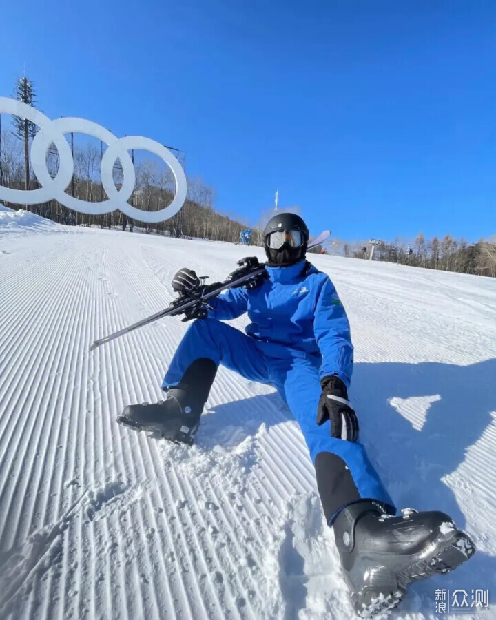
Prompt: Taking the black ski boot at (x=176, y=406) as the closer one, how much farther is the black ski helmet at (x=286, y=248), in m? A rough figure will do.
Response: 0.4

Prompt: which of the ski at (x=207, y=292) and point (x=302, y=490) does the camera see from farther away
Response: ski at (x=207, y=292)

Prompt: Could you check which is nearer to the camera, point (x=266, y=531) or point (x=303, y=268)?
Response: point (x=266, y=531)

